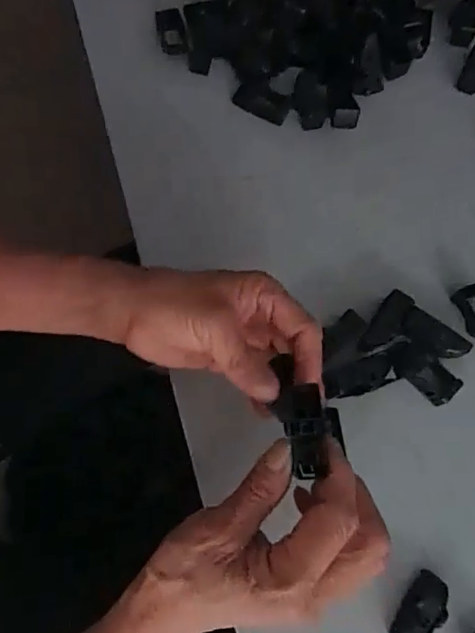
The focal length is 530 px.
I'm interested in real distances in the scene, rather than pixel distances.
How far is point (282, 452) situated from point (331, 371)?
105 mm

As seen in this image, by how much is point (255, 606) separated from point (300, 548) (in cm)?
3.2

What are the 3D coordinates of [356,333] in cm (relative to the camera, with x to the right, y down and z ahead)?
(8.4, 1.1, 38.3)

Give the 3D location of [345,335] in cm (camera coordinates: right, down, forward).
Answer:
(7.6, 1.3, 38.2)

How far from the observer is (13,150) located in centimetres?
40.8

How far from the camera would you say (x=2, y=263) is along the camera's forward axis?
321mm

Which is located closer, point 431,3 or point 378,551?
point 378,551

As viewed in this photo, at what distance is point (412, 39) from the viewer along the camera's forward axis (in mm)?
471

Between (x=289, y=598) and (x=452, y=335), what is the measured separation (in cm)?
22.2

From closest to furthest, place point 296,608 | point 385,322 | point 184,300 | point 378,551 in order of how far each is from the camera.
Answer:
point 296,608, point 378,551, point 184,300, point 385,322

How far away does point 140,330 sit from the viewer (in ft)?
0.995

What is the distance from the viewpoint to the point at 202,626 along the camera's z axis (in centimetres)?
26.9

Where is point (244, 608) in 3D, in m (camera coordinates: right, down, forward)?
(0.003, 0.132, 0.247)

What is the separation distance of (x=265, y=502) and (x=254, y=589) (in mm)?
39

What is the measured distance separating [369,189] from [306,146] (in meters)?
0.066

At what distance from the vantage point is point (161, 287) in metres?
0.298

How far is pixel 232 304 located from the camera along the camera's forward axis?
0.295 m

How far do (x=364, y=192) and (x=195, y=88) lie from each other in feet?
0.584

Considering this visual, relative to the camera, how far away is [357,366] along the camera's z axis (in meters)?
0.365

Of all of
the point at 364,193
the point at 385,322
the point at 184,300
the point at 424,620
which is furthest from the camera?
the point at 364,193

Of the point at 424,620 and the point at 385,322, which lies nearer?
the point at 424,620

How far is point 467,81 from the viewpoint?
1.565ft

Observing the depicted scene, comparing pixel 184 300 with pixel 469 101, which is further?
pixel 469 101
